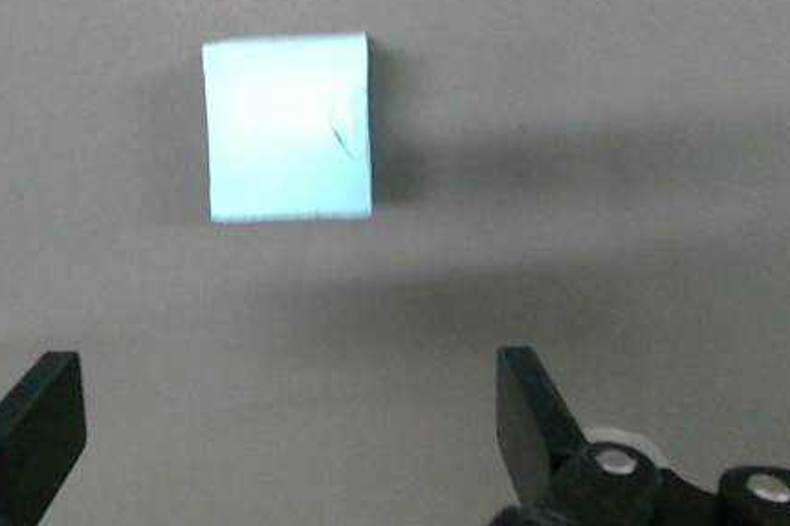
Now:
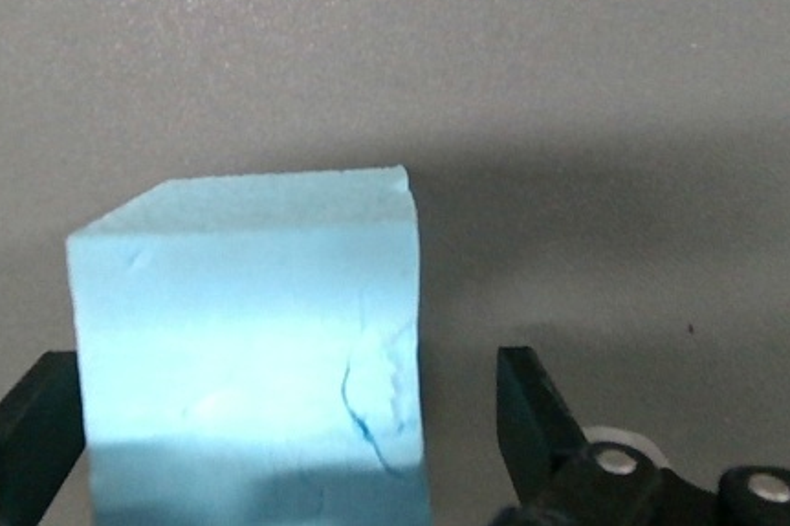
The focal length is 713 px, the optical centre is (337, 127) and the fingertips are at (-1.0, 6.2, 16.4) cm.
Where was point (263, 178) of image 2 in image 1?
[287, 37]
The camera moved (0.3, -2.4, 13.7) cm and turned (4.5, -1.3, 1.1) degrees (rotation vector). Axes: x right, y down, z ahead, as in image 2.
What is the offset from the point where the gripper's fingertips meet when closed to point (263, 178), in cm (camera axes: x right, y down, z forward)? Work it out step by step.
In image 1: (287, 37)
Lens distortion: small
Corrected for the turn = (287, 37) rotated by (-4.5, 1.3, -1.1) degrees = (302, 94)
Parallax in y = 94 − 178 = -84 px
Pixels from centre = 94 − 127 = -33 px
Depth = (focal length × move down − pixels from centre × move ahead) ÷ parallax = (713 × (-2.4) − (-33) × 13.7) ÷ (-84) = (-1711.2 − (-452.1)) ÷ (-84) = -1259.1 ÷ (-84) = 15.0 cm
Right of the camera = (x − centre x) × depth ÷ focal length = (263 − 337) × 15.0 ÷ 713 = -1.6 cm
Down from the camera = (y − centre y) × depth ÷ focal length = (178 − 127) × 15.0 ÷ 713 = 1.1 cm
Offset = (right, down, depth) − fingertips = (-1.6, 1.1, 15.0) − (-1.0, 6.2, 16.4) = (-0.6, -5.1, -1.4) cm
Between the fingers? no
